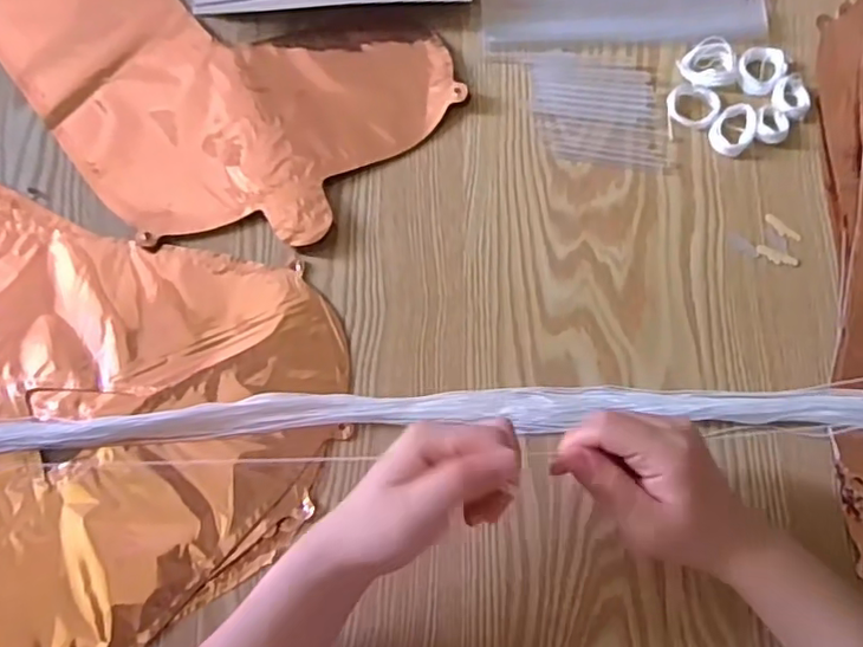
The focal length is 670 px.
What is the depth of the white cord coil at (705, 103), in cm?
45.8
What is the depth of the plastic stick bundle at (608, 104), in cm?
46.0
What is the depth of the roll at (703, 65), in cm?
46.1
